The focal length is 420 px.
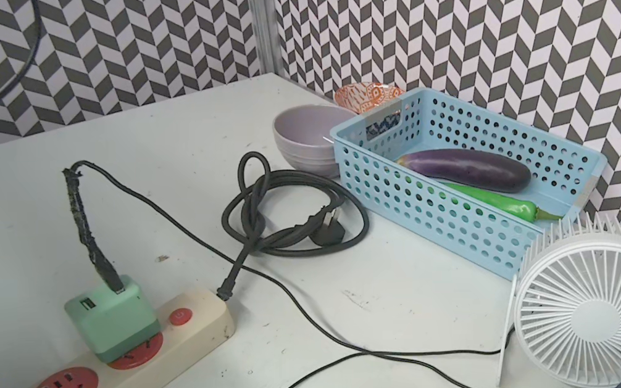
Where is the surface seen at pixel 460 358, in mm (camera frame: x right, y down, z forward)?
(134, 140, 346)

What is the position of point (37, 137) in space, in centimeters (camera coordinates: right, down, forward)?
(-34.7, -6.6, 70.5)

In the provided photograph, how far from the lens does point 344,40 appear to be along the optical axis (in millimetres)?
751

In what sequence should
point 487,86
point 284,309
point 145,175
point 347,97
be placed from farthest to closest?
point 347,97 > point 145,175 > point 487,86 > point 284,309

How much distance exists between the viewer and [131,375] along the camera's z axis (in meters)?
0.355

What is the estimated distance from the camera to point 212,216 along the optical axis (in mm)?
537

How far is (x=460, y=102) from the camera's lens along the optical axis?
56.6 cm

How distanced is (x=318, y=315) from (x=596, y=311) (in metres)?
0.249

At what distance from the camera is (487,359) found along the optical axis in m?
0.341

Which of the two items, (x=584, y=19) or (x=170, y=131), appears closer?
(x=584, y=19)

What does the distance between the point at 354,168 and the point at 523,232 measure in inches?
8.61

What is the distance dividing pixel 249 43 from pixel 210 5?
0.091 m

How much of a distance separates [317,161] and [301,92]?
304mm

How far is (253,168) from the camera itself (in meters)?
0.619

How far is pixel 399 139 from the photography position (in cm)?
60.8

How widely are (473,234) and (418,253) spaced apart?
0.069m

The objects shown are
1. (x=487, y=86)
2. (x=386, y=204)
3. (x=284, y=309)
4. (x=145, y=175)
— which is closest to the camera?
(x=284, y=309)

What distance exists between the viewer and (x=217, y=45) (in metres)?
0.860

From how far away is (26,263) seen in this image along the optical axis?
49.3 cm

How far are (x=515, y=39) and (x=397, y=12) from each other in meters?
0.201

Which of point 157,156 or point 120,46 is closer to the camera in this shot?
point 157,156

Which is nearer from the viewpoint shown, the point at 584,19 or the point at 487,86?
the point at 584,19

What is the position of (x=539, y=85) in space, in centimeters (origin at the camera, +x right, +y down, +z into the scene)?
(29.2, -13.4, 48.4)
